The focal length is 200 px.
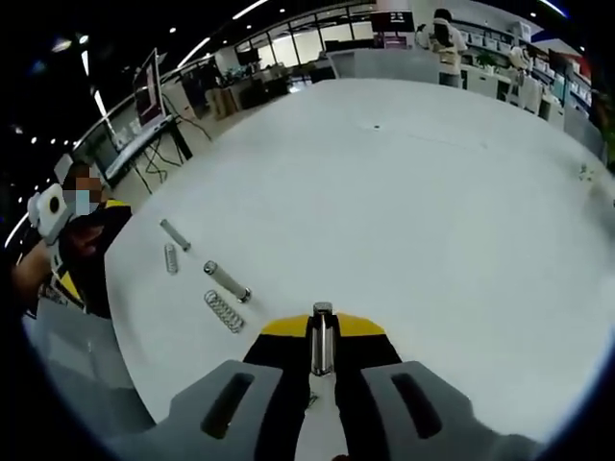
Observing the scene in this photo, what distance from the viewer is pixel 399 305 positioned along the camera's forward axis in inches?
5.75

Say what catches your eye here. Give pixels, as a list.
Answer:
- pin [323, 339]

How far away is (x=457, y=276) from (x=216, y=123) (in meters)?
4.966

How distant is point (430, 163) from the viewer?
0.253 m

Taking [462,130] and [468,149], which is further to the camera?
[462,130]

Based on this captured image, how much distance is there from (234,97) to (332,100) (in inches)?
181.71

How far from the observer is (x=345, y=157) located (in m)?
0.303

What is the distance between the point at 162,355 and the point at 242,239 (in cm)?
18.0

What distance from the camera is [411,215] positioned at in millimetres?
201

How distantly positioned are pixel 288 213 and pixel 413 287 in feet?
0.533

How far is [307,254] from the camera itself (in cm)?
20.1

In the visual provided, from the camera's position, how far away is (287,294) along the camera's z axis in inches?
6.93

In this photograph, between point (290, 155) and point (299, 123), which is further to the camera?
point (299, 123)

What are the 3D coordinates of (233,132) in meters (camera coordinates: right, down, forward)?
(-0.263, -0.306, 0.559)

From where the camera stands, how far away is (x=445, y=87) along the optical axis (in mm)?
571

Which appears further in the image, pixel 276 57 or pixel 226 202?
pixel 276 57

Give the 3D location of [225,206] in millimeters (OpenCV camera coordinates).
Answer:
(-139, -34, 291)

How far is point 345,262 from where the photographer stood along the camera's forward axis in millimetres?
184
